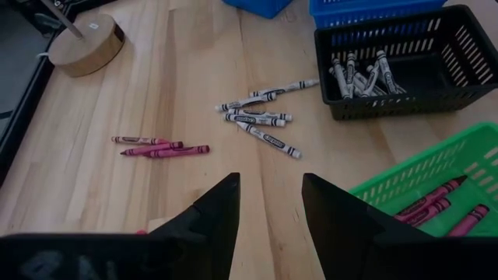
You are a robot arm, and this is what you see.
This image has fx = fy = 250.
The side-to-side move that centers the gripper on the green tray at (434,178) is 15.9 centimeters to the right.
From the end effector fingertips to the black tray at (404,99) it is 19.4 centimeters.
